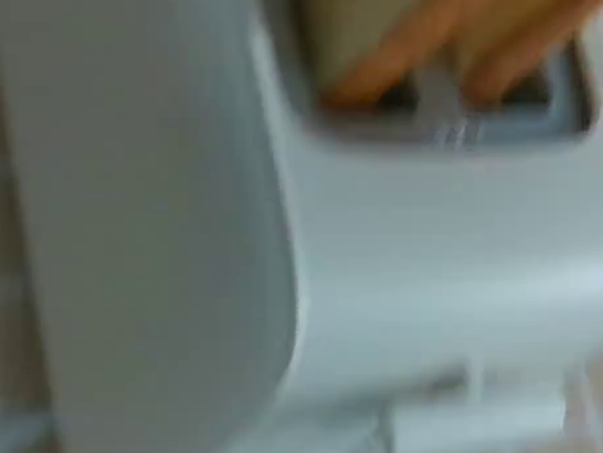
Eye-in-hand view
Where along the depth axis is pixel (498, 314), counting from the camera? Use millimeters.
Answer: That's 301 mm.
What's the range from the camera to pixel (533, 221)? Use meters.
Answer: Close to 0.314 m.
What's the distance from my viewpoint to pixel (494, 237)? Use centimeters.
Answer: I'd estimate 30.5 cm.
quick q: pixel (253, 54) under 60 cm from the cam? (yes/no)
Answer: Yes.
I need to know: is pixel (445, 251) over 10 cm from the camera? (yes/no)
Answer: Yes.
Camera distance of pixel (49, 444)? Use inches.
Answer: Depth: 15.9 in.
